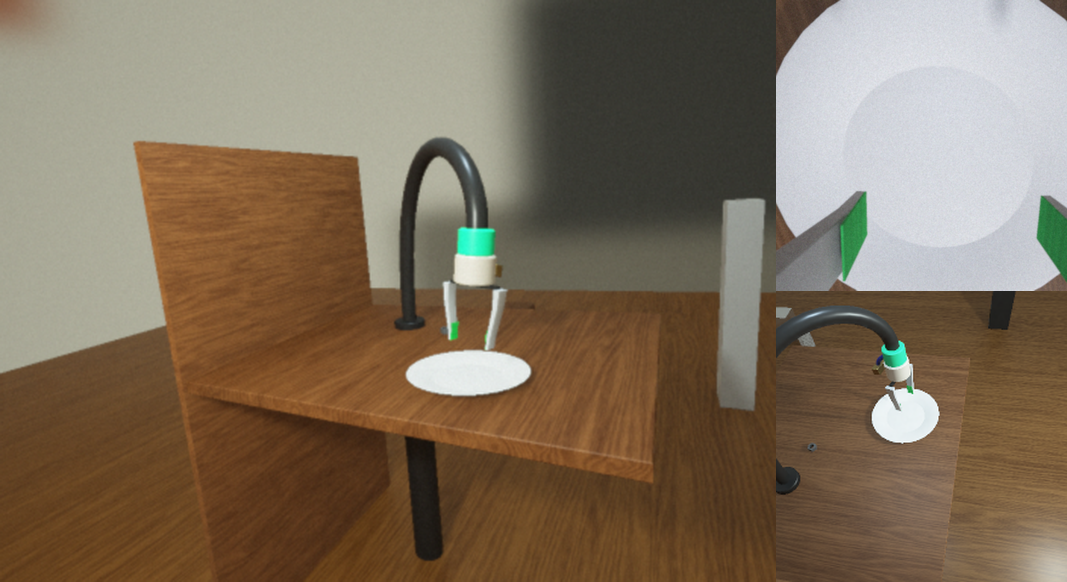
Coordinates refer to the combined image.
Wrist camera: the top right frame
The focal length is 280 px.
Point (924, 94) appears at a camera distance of 19 cm.
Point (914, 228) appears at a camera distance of 22 cm.
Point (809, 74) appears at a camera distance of 18 cm.
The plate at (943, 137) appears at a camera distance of 19 cm.
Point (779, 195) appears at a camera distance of 21 cm.
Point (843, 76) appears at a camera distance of 19 cm.
